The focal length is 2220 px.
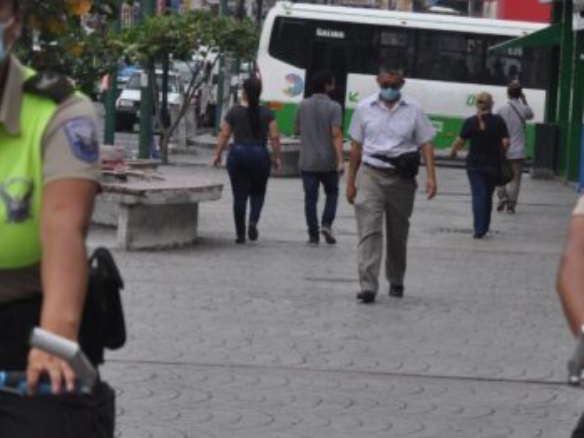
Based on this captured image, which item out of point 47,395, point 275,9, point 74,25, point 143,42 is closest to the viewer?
point 47,395

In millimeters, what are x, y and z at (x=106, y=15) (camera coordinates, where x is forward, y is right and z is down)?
(21639, -1803, -1974)

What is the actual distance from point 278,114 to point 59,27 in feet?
89.0

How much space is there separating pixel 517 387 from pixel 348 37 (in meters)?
35.7

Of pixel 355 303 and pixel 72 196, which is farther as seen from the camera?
pixel 355 303

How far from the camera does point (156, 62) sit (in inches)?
1703

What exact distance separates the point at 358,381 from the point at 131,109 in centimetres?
5078

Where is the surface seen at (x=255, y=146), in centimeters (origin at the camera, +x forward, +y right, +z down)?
(2184, -36, -72)

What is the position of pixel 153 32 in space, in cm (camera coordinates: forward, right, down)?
(4064, -253, -341)

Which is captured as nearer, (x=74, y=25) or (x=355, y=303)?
(x=355, y=303)

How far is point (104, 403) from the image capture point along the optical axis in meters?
4.58

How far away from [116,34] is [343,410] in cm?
2559

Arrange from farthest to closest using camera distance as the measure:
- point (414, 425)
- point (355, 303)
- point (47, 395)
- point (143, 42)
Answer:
point (143, 42) → point (355, 303) → point (414, 425) → point (47, 395)

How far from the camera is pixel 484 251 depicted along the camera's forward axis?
22569 millimetres

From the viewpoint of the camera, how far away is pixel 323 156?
21.8 m

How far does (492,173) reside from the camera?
24100mm

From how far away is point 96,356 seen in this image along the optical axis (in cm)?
470

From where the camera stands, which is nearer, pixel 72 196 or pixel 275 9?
pixel 72 196

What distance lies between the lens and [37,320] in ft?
14.9

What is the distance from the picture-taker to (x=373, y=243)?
53.7 feet

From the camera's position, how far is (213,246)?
21.7m

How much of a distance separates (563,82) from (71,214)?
4284 centimetres

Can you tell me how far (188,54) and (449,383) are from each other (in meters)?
30.9
